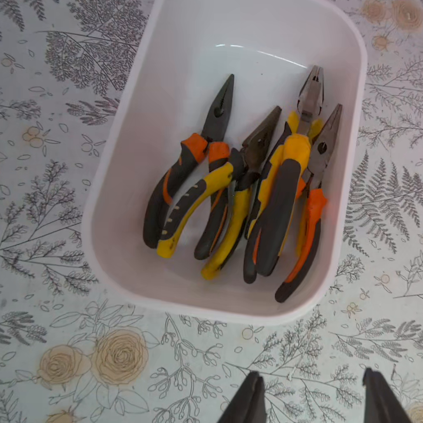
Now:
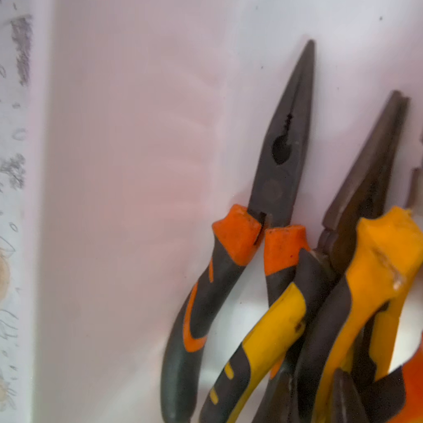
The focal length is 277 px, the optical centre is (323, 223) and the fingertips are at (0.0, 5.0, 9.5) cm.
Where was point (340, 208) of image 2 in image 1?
[250, 138]
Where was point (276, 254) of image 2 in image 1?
[216, 151]
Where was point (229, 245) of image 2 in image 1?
[191, 148]
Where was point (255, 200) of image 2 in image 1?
[205, 131]
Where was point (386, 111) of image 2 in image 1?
[274, 110]
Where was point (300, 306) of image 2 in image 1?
[232, 170]
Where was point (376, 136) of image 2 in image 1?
[270, 116]
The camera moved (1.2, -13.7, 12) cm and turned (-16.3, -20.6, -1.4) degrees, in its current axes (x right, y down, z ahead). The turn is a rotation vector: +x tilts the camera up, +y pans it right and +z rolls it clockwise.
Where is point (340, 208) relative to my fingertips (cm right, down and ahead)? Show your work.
Same point in image 1: (250, 138)
Lens distortion: small
With the camera's turn undone = (250, 138) rotated by (16.3, 20.6, 1.4) degrees = (352, 44)
Parallax in y = 44 - 208 = -164 px
Pixels from centre = 44 - 223 = -179 px
Depth = (focal length × move down - pixels from centre × move ahead) / parallax = (277 × (-13.7) - (-179) × 12) / (-164) = (-3794.9 - (-2148)) / (-164) = -1646.9 / (-164) = 10.0 cm
Right of the camera = (x - centre x) × depth / focal length = (340 - 323) × 10.0 / 277 = 0.6 cm
Down from the camera = (y - centre y) × depth / focal length = (208 - 223) × 10.0 / 277 = -0.5 cm
Offset = (right, down, depth) - fingertips = (0.6, -0.5, 10.0) - (0.0, 5.0, 9.5) = (0.6, -5.5, 0.5) cm
Would the fingertips close on that exact spot? no
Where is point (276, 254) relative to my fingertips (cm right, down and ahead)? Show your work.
Same point in image 1: (216, 151)
Lens distortion: small
With the camera's turn undone = (216, 151) rotated by (16.3, 20.6, 1.4) degrees = (318, 64)
Parallax in y = 64 - 254 = -190 px
Pixels from centre = 64 - 223 = -159 px
Depth = (focal length × move down - pixels from centre × move ahead) / parallax = (277 × (-13.7) - (-159) × 12) / (-190) = (-3794.9 - (-1908)) / (-190) = -1886.9 / (-190) = 9.9 cm
Right of the camera = (x - centre x) × depth / focal length = (276 - 323) × 9.9 / 277 = -1.7 cm
Down from the camera = (y - centre y) × depth / focal length = (254 - 223) × 9.9 / 277 = 1.1 cm
Offset = (right, down, depth) - fingertips = (-1.7, 1.1, 9.9) - (0.0, 5.0, 9.5) = (-1.7, -3.9, 0.4) cm
Would the fingertips close on that exact spot? no
